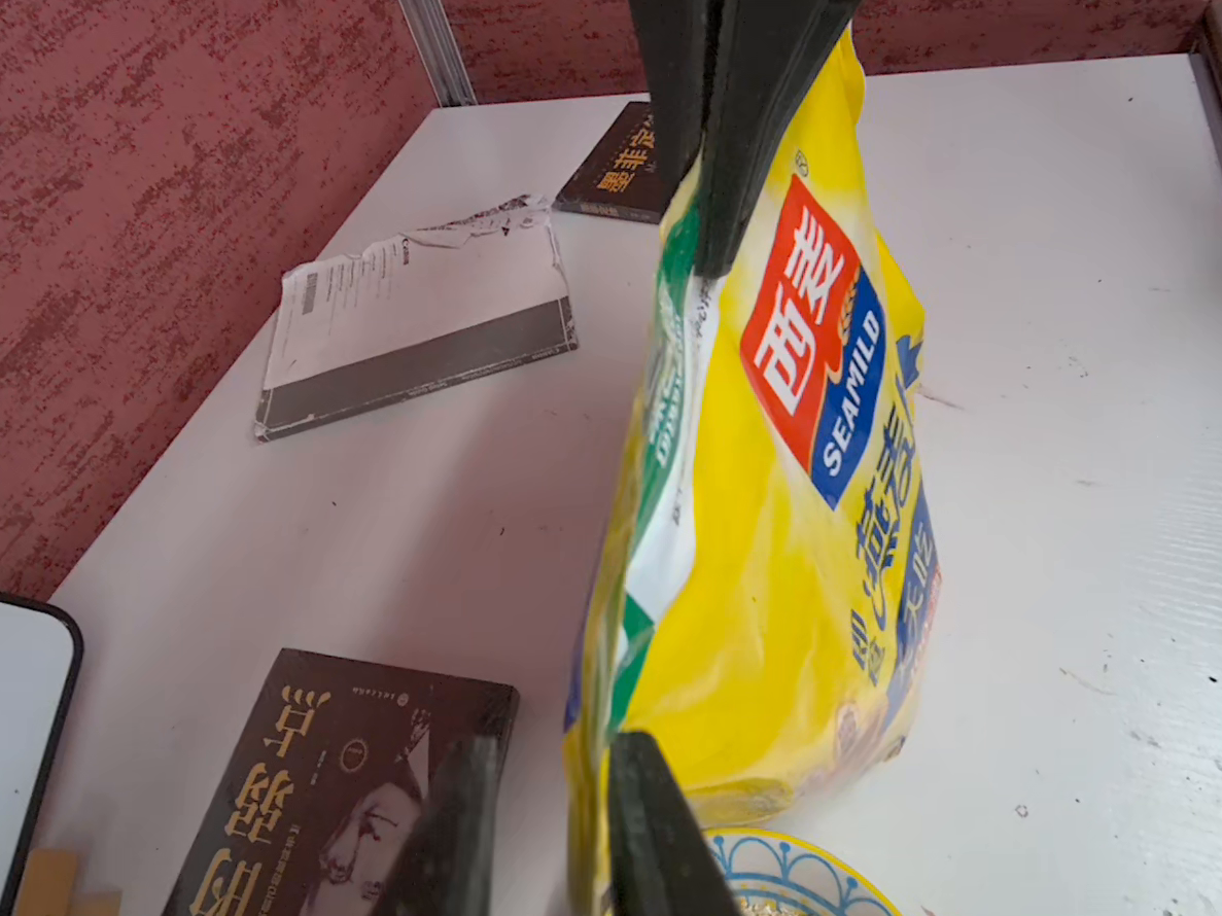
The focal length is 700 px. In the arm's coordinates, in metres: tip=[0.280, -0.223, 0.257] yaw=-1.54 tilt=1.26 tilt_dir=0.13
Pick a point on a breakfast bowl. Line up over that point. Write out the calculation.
Breakfast bowl: pixel (790, 874)
Going straight down, the gripper lands at: (584, 799)
Gap right in the picture ~ 0.026 m
Gap up in the picture ~ 0.022 m, ignoring height (the point only appears below the landing spot because of the viewpoint)
Picture right, in the arm's axes = (cos(yaw), sin(yaw)) = (cos(-1.54), sin(-1.54)) = (0.031, -1.000)
Picture up, in the arm's axes = (-sin(yaw), cos(yaw)) = (1.000, 0.031)
Move = gap right * picture right + gap up * picture up = 0.026 * (0.031, -1.000) + 0.022 * (1.000, 0.031) = (0.023, -0.025) m
Target = tip + move = (0.280, -0.223) + (0.023, -0.025) = (0.303, -0.248) m
Distance to move = sqrt(0.023**2 + (-0.025)**2) = 0.034 m
Already lined up (within 0.02 m)? 0.034 >= 0.02, so no
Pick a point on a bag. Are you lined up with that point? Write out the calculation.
Bag: pixel (756, 629)
Going straight down, the gripper lands at: (584, 799)
Gap right in the picture ~ 0.030 m
Gap up in the picture ~ 0.041 m
Picture right, in the arm's axes = (cos(yaw), sin(yaw)) = (cos(-1.54), sin(-1.54)) = (0.031, -1.000)
Picture up, in the arm's axes = (-sin(yaw), cos(yaw)) = (1.000, 0.031)
Move = gap right * picture right + gap up * picture up = 0.030 * (0.031, -1.000) + 0.041 * (1.000, 0.031) = (0.042, -0.029) m
Target = tip + move = (0.280, -0.223) + (0.042, -0.029) = (0.322, -0.252) m
Distance to move = sqrt(0.042**2 + (-0.029)**2) = 0.051 m
Lined up (within 0.02 m)? 0.051 >= 0.02, so no
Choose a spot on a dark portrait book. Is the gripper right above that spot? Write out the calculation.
Dark portrait book: pixel (350, 728)
Going straight down, the gripper lands at: (584, 799)
Gap right in the picture ~ -0.178 m
Gap up in the picture ~ 0.097 m
Picture right, in the arm's axes = (cos(yaw), sin(yaw)) = (cos(-1.54), sin(-1.54)) = (0.031, -1.000)
Picture up, in the arm's axes = (-sin(yaw), cos(yaw)) = (1.000, 0.031)
Move = gap right * picture right + gap up * picture up = -0.178 * (0.031, -1.000) + 0.097 * (1.000, 0.031) = (0.091, 0.181) m
Target = tip + move = (0.280, -0.223) + (0.091, 0.181) = (0.371, -0.042) m
Distance to move = sqrt(0.091**2 + 0.181**2) = 0.203 m
Lined up (within 0.02 m)? 0.203 >= 0.02, so no
